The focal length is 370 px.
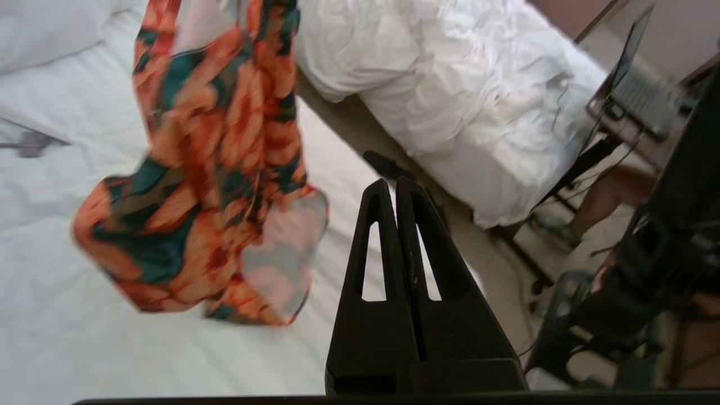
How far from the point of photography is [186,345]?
1.974 feet

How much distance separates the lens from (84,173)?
707mm

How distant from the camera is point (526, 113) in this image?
126.3cm

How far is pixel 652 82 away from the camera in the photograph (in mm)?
1358

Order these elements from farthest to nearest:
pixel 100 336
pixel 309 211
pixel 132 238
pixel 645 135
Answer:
pixel 645 135
pixel 309 211
pixel 100 336
pixel 132 238

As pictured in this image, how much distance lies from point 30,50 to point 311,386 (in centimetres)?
89.4

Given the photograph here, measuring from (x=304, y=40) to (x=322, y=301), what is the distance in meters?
1.02

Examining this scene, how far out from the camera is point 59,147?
721 mm

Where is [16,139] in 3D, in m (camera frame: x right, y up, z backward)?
(-0.667, 0.131, -0.701)

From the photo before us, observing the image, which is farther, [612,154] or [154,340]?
[612,154]

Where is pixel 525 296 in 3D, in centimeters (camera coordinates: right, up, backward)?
(70.6, -38.4, -156.6)

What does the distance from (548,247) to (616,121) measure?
0.79m

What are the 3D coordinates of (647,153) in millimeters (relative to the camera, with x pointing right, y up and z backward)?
(877, 165, -1114)

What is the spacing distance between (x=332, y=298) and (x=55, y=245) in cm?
49.5

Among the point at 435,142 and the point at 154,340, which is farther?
the point at 435,142

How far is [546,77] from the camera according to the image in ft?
4.47

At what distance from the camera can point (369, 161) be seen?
170.0 cm

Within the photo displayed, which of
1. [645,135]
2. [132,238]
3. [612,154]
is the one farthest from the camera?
[612,154]

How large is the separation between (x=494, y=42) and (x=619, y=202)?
0.85m

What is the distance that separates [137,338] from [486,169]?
1.08 meters

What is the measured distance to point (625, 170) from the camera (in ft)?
4.74

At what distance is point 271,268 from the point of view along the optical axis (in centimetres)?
68.1

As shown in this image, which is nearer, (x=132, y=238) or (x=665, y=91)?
(x=132, y=238)
